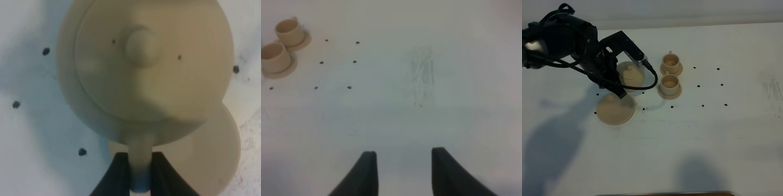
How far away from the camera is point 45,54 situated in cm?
22.6

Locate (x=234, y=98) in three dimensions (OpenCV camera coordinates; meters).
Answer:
(0.083, -0.001, 0.203)

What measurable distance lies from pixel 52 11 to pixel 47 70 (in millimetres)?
52

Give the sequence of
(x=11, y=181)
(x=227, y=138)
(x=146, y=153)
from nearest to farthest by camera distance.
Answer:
1. (x=146, y=153)
2. (x=227, y=138)
3. (x=11, y=181)

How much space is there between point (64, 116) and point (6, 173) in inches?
3.45

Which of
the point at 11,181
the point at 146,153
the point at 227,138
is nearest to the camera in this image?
the point at 146,153

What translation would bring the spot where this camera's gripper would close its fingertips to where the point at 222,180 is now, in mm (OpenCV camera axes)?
(71, 36, 82)

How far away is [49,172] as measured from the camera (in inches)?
9.49

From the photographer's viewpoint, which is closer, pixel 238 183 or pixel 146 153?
pixel 146 153

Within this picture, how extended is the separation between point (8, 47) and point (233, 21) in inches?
7.77

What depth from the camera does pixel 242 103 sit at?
0.664 feet

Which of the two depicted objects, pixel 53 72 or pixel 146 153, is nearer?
pixel 146 153

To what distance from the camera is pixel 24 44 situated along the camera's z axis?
0.229m

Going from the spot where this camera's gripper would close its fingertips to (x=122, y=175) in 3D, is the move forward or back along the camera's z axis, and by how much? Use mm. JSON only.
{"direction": "back", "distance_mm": 27}

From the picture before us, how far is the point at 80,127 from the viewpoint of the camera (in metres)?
0.229

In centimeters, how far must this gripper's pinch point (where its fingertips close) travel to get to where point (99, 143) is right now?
11.0

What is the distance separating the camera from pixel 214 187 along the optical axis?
20.7cm

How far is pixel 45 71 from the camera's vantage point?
0.228 metres

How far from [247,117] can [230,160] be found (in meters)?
0.038

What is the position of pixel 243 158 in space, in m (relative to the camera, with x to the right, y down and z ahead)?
(0.093, 0.049, 0.208)

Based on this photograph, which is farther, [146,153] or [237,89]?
[237,89]

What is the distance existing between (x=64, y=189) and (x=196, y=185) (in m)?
0.124

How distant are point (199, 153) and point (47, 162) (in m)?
0.142

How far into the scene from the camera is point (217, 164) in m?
0.203

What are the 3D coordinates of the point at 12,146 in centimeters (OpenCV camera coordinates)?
(-11.7, 4.6, 24.5)

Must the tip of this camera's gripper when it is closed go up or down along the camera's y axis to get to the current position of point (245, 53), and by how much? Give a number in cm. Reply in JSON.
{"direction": "up", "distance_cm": 6.7}

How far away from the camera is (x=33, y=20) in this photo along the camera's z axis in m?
0.224
